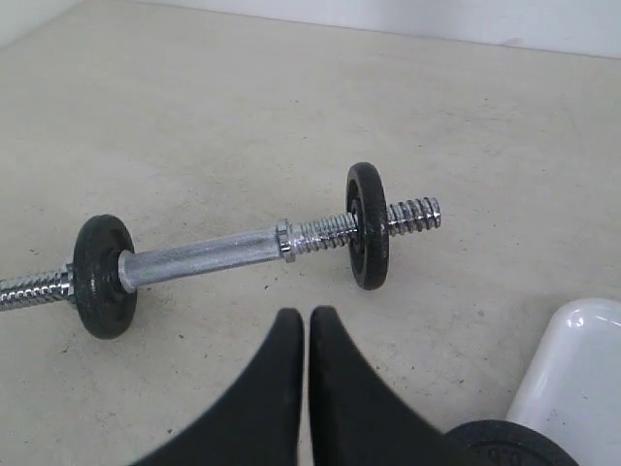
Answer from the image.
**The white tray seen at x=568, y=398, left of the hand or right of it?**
From the hand's current position, the white tray is to the right.

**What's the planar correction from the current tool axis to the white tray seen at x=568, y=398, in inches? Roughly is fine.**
To center the white tray seen at x=568, y=398 on the tool axis, the gripper moves 6 in to the right and 5 in down.

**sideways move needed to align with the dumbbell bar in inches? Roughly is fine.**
Measured left/right from the fingertips, the dumbbell bar sits 5 in to the left.

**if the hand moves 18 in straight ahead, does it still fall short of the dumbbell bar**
no

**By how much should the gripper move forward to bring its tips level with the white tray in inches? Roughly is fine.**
The approach depth from the fingertips to the white tray is about 5 in.

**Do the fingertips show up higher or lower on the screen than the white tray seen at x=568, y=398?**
The fingertips are higher in the frame.

